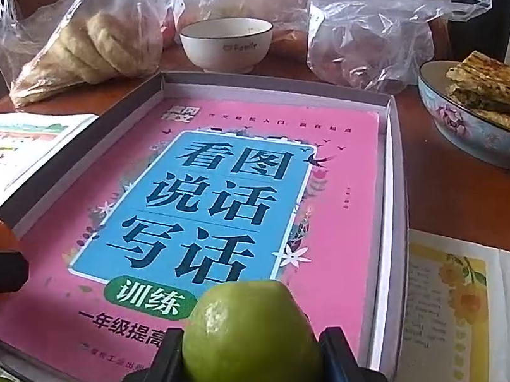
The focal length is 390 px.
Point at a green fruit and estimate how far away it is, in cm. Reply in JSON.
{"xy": [251, 353], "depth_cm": 9.6}
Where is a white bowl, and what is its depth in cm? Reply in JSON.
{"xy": [220, 45], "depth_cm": 39.2}
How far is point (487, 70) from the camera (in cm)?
30.5
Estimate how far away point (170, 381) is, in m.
0.094
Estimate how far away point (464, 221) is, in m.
0.249
